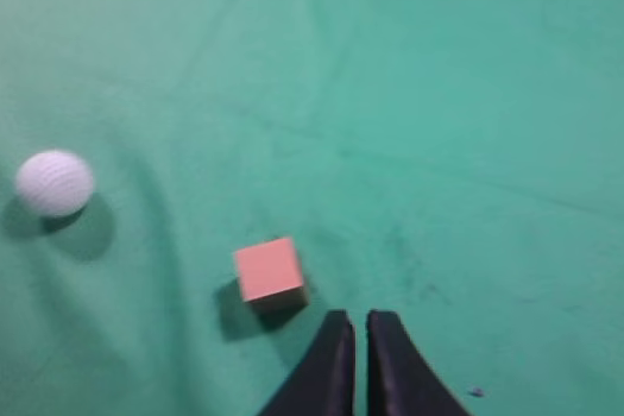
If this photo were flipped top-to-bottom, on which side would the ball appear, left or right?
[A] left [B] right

A

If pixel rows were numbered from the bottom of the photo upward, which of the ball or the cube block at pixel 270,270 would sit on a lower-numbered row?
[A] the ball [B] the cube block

B

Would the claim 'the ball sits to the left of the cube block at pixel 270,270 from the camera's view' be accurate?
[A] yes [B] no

A

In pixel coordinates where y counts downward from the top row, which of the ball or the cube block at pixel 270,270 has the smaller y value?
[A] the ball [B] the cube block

A

